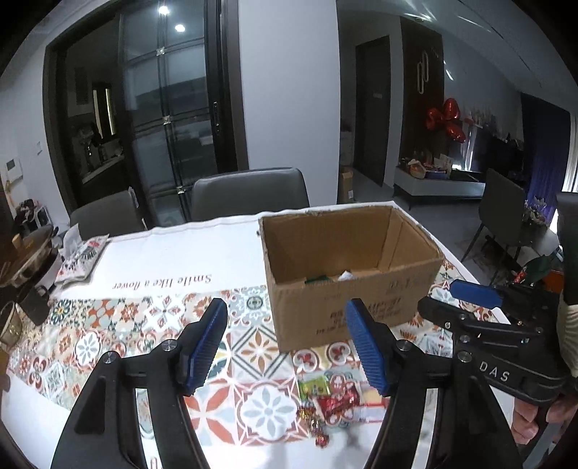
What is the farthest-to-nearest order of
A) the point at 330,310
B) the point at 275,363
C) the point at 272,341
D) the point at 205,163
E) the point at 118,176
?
the point at 118,176 → the point at 205,163 → the point at 272,341 → the point at 275,363 → the point at 330,310

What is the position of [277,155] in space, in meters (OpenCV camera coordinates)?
(-0.055, -0.560, 1.299)

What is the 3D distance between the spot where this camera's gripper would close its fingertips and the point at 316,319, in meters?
0.14

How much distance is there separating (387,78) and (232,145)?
222.0 centimetres

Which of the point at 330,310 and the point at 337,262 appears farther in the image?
the point at 337,262

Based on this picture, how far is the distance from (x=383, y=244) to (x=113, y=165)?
8.688ft

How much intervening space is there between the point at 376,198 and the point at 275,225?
7.910 feet

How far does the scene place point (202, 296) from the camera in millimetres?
406

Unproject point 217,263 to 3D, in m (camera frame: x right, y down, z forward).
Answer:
(-0.156, 0.041, 0.486)

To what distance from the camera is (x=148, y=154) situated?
1.20 m

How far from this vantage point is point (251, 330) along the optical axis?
1.127ft

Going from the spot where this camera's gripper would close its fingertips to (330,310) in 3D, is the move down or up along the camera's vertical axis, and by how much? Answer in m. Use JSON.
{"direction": "down", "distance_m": 0.041}

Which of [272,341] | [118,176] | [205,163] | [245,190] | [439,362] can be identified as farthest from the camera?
[118,176]

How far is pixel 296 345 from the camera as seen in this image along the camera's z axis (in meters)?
0.30

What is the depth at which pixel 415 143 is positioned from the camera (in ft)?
6.87

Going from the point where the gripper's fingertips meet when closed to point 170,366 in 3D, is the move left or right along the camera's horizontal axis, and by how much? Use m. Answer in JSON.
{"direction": "left", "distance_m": 0.042}

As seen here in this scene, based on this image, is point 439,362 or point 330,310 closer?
point 439,362

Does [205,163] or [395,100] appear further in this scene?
[395,100]

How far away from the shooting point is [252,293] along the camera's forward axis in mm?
411

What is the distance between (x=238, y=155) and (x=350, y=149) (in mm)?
2667

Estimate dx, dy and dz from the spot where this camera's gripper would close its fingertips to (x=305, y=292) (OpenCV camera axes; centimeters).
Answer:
(1.9, 1.3, 9.1)

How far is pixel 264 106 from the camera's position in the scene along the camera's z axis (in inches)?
43.39

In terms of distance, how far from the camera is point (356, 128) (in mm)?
3085

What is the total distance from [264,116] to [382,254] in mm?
1112

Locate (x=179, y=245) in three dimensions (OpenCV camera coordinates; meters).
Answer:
(-0.289, -0.001, 0.551)

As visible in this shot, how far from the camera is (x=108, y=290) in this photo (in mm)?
409

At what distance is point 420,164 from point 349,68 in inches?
81.02
